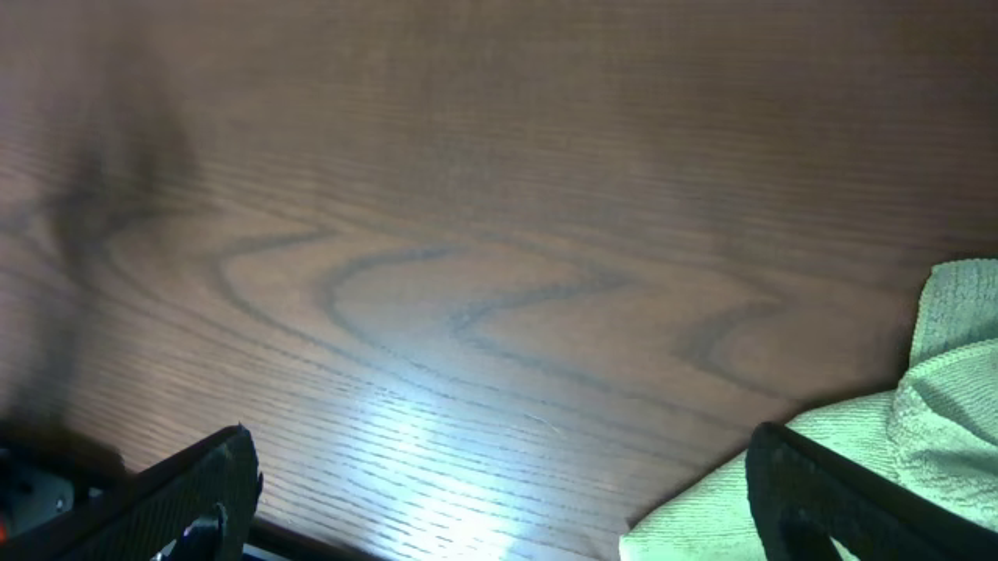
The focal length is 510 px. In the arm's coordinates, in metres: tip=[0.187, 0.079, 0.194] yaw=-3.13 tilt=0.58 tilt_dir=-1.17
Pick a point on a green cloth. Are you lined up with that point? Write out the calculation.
Green cloth: at (916, 430)
Where the gripper would land: (583, 374)
Error right in the picture ≈ 0.154 m
Error up in the picture ≈ -0.021 m
Picture right, in the arm's axes = (cos(yaw), sin(yaw)) = (cos(-3.13), sin(-3.13)) = (-1.000, -0.012)
Picture up, in the arm's axes = (-sin(yaw), cos(yaw)) = (0.012, -1.000)
Move = error right × picture right + error up × picture up = 0.154 × (-1.000, -0.012) + (-0.021) × (0.012, -1.000) = (-0.154, 0.019) m
New position = tip + move = (0.187, 0.079) + (-0.154, 0.019) = (0.033, 0.098) m
Distance to move = √((-0.154)² + 0.019²) = 0.155 m
Lined up (within 0.02 m)? 0.155 ≥ 0.02, so no
